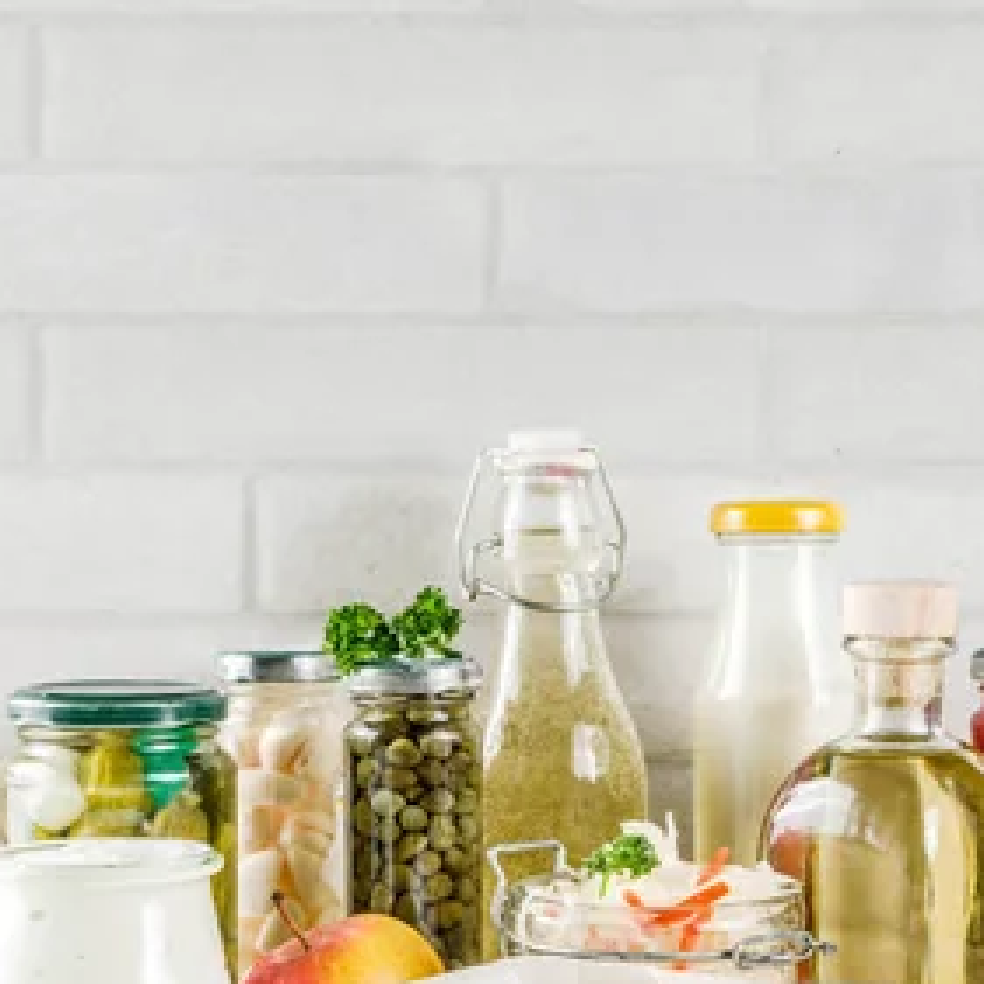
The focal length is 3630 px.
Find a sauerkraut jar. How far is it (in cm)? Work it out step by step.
Pixel: (660, 912)
Edges: (502, 891), (824, 950)
Size in the image = sqrt((824 - 502)**2 + (950 - 891)**2) = 327 px
Actual size ~ 10.2 cm
Distance from the camera = focal length * actual size / size in the image = 3630 * 10.2 / 327 = 113.2 cm
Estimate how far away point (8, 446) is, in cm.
130.8
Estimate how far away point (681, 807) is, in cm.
130.9
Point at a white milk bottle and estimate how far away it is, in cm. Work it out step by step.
Pixel: (768, 667)
Edges: (737, 859), (793, 502)
Size in the image = sqrt((793 - 737)**2 + (859 - 502)**2) = 361 px
Actual size ~ 12.5 cm
Distance from the camera = focal length * actual size / size in the image = 3630 * 12.5 / 361 = 125.7 cm
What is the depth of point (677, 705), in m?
1.31
